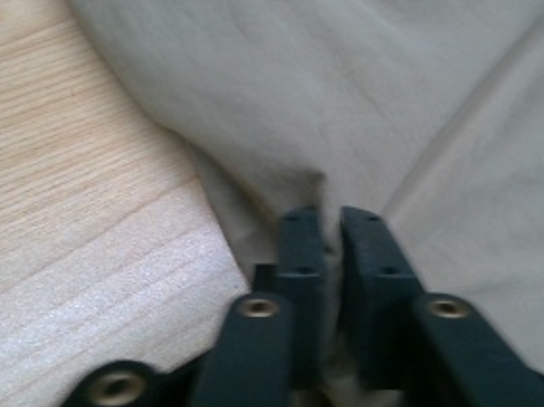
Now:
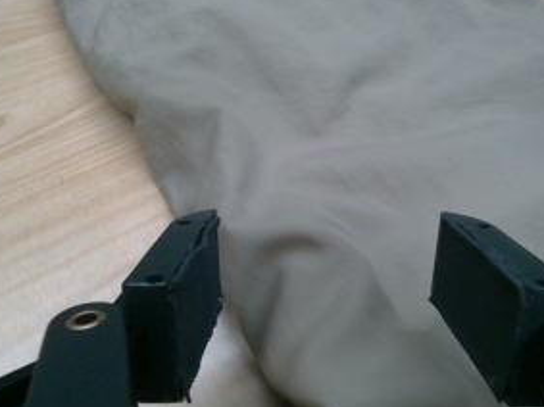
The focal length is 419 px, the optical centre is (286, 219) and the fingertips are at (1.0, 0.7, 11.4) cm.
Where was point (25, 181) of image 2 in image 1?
[28, 90]
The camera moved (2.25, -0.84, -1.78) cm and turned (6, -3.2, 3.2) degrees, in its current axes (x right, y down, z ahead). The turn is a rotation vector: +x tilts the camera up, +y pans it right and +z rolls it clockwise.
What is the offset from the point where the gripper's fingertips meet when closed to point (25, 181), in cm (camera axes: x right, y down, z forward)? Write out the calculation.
Match in image 1: (28, 90)
Lens distortion: small
Corrected for the turn = (28, 90) rotated by (-6, 3.2, -3.2) degrees = (60, 153)
Parallax in x = 60 − 25 = 35 px
Pixels from centre = 60 − 286 = -226 px
Depth = (focal length × move right − pixels from centre × move ahead) ÷ parallax = (419 × 2.25 − (-226) × (-1.78)) ÷ 35 = (942.75 − 402.28) ÷ 35 = 540.47 ÷ 35 = 15.4 cm
Right of the camera = (x − centre x) × depth ÷ focal length = (25 − 286) × 15.4 ÷ 419 = -9.6 cm
Down from the camera = (y − centre y) × depth ÷ focal length = (181 − 219) × 15.4 ÷ 419 = -1.4 cm
Offset = (right, down, depth) − fingertips = (-9.6, -1.4, 15.4) − (1.0, 0.7, 11.4) = (-10.6, -2.1, 4.0) cm
Would closing now pinch that exact spot? no
